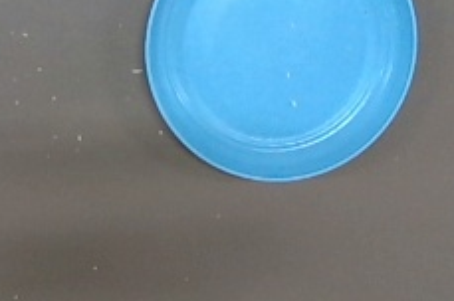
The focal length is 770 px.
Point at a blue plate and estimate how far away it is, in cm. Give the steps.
Pixel: (282, 26)
Opposite edges: (145, 44), (415, 44)
Apparent span = 415 - 145 = 270 px
True span: about 19.7 cm
Depth = focal length * true span / apparent span = 770 * 19.7 / 270 = 56.2 cm
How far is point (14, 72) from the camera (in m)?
0.582
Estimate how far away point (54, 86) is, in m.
0.584
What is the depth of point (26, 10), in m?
0.572
